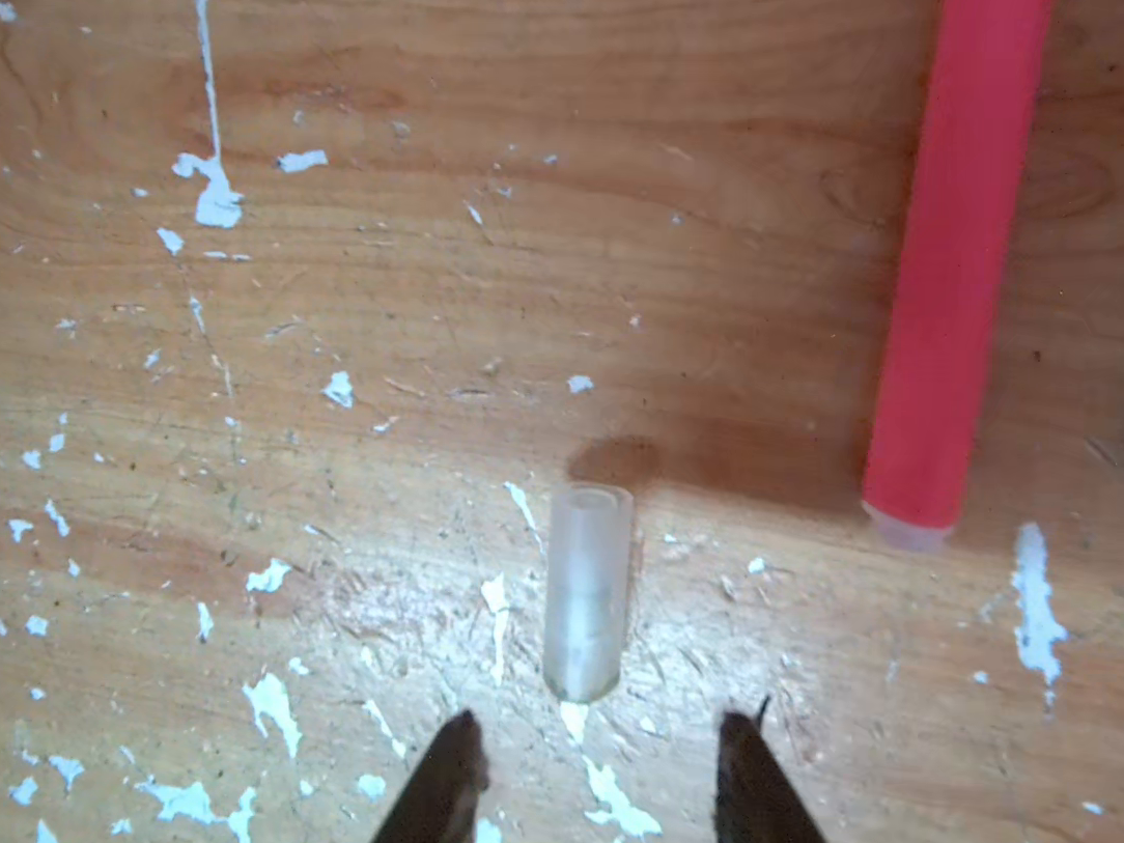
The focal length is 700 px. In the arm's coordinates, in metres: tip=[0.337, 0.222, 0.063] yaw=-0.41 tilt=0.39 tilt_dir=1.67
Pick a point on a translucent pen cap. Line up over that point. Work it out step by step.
Translucent pen cap: pixel (586, 605)
Going straight down, the gripper lands at: (626, 617)
Offset right in the image ≈ -0.007 m
Offset up in the image ≈ 0.004 m
Image right, in the arm's axes = (cos(yaw), sin(yaw)) = (cos(-0.41), sin(-0.41)) = (0.917, -0.399)
Image up, in the arm's axes = (-sin(yaw), cos(yaw)) = (0.399, 0.917)
Move = offset right · image right + offset up · image up = -0.007 · (0.917, -0.399) + 0.004 · (0.399, 0.917) = (-0.005, 0.006) m
Target = tip + move = (0.337, 0.222) + (-0.005, 0.006) = (0.332, 0.228) m
Length of the move = √((-0.005)² + 0.006²) = 0.008 m
Lined up before the move (within 0.02 m)? 0.008 < 0.02, so yes
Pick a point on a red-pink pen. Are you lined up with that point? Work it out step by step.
Red-pink pen: pixel (970, 185)
Going straight down, the gripper lands at: (626, 617)
Offset right in the image ≈ 0.054 m
Offset up in the image ≈ 0.072 m
Image right, in the arm's axes = (cos(yaw), sin(yaw)) = (cos(-0.41), sin(-0.41)) = (0.917, -0.399)
Image up, in the arm's axes = (-sin(yaw), cos(yaw)) = (0.399, 0.917)
Move = offset right · image right + offset up · image up = 0.054 · (0.917, -0.399) + 0.072 · (0.399, 0.917) = (0.078, 0.044) m
Target = tip + move = (0.337, 0.222) + (0.078, 0.044) = (0.415, 0.266) m
Length of the move = √(0.078² + 0.044²) = 0.090 m
Lined up (within 0.02 m)? 0.090 ≥ 0.02, so no
